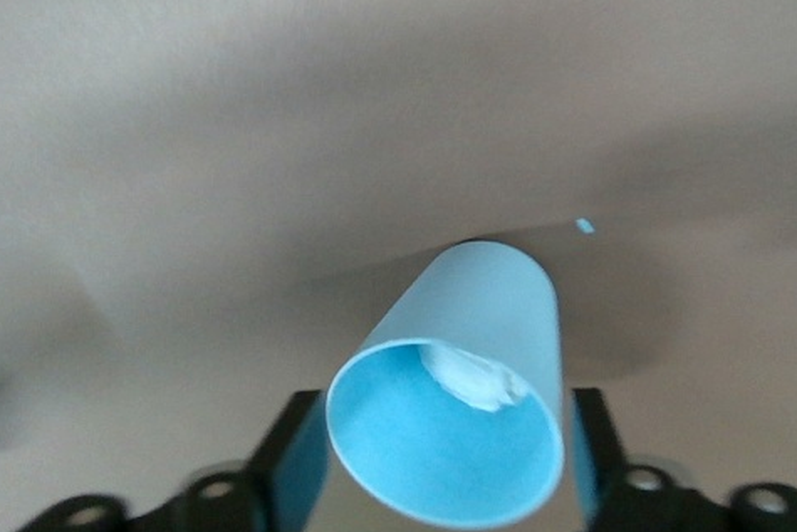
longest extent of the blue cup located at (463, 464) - 92 mm
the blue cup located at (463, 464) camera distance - 205 mm
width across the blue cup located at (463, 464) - 65 mm
